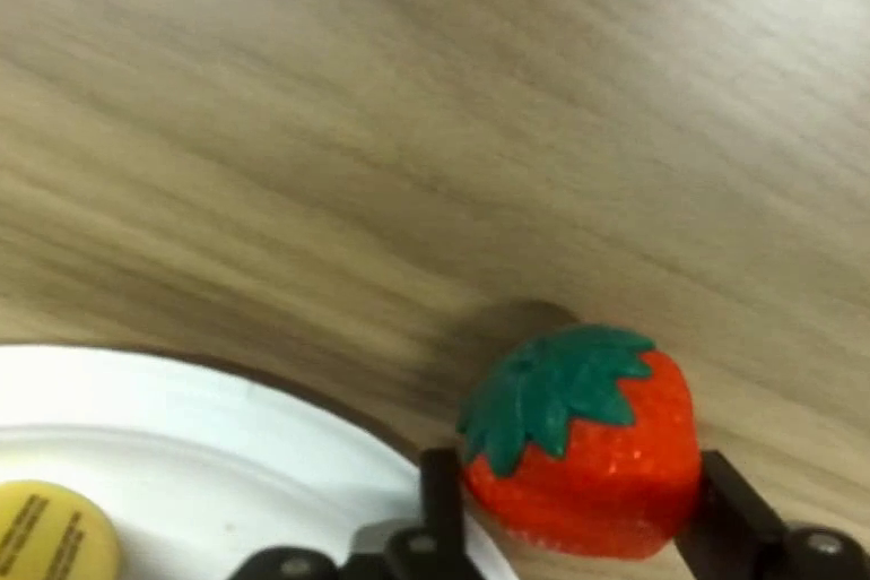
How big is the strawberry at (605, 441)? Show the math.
Actual span ≈ 4.2 cm
Edge pixels: (463, 441), (697, 441)
Span in pixels = 697 - 463 = 234 px
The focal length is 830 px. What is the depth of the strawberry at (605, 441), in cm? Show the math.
Depth = focal length * actual span / span in pixels = 830 * 4.2 / 234 = 14.9 cm
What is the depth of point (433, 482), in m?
0.15
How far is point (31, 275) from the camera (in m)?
0.16
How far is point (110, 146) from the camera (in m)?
0.15
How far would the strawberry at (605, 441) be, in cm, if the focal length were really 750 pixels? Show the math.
Depth = focal length * actual span / span in pixels = 750 * 4.2 / 234 = 13.5 cm
